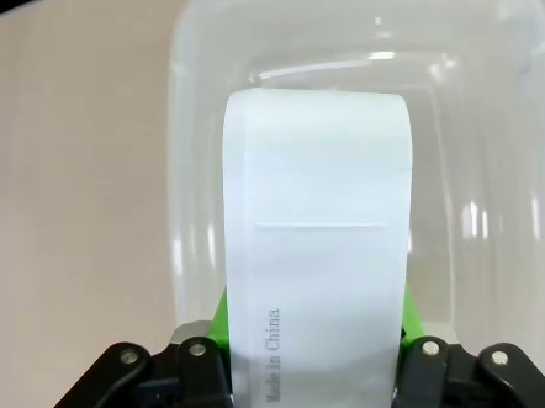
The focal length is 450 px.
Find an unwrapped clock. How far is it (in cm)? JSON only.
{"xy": [316, 206], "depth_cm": 9.9}
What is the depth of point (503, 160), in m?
0.296
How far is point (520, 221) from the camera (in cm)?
29.2
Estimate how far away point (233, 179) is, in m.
0.099
